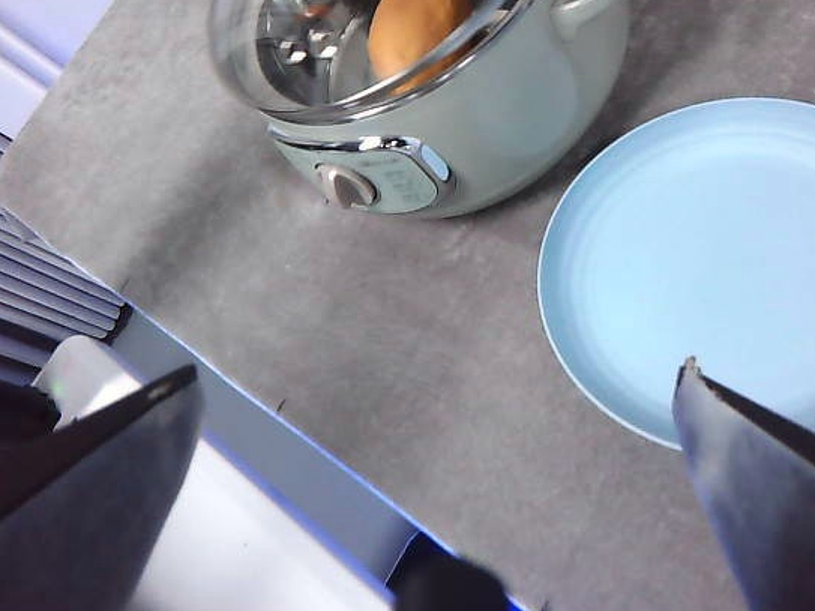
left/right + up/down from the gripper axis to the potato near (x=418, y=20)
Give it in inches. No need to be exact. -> Shift it 1 inch left and 2 inches up.
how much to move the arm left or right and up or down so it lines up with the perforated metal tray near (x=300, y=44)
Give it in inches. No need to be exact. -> 4 inches left and 1 inch up to line up with the perforated metal tray near (x=300, y=44).
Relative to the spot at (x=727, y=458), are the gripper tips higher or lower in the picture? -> The gripper tips are higher in the picture.
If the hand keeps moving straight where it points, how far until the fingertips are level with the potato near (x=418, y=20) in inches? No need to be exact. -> About 13 inches along the axis.
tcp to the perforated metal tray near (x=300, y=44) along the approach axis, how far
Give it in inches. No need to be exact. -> Looks like 15 inches.
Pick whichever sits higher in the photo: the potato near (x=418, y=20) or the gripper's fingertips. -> The potato near (x=418, y=20) is higher in the photo.
